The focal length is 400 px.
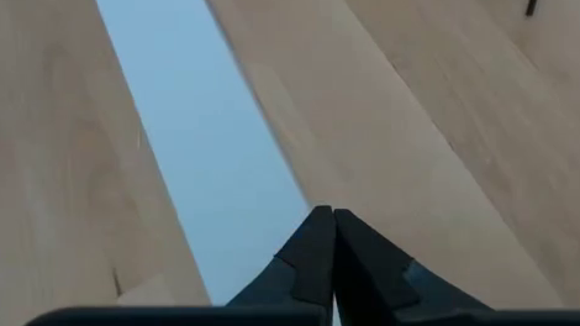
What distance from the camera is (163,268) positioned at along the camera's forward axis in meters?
0.176

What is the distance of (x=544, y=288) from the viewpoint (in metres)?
0.145

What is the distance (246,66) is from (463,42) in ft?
0.317

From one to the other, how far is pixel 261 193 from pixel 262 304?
0.110m

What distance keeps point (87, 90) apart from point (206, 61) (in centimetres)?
6.6

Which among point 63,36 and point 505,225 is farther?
point 63,36

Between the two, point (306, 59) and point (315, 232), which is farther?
point (306, 59)

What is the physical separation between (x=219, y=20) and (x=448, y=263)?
0.487 ft

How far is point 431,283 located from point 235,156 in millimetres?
122

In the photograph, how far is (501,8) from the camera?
0.560 ft

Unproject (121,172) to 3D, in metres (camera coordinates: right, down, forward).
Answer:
(-0.080, 0.004, 0.190)

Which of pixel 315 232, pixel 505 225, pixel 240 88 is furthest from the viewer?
pixel 240 88

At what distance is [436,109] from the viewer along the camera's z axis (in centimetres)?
16.8

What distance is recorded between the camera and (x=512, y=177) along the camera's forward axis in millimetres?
156

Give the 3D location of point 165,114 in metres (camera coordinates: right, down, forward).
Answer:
(-0.058, -0.023, 0.190)

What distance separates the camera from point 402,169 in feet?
0.520

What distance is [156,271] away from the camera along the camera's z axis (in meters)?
0.177

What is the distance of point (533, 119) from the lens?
15.8 centimetres

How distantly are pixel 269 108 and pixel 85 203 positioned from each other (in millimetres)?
99

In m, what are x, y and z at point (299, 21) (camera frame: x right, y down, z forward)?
(0.004, -0.065, 0.182)

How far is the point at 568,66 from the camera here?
15.8 centimetres

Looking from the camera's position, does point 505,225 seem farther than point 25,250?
No

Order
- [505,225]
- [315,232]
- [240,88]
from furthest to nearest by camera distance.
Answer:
1. [240,88]
2. [505,225]
3. [315,232]
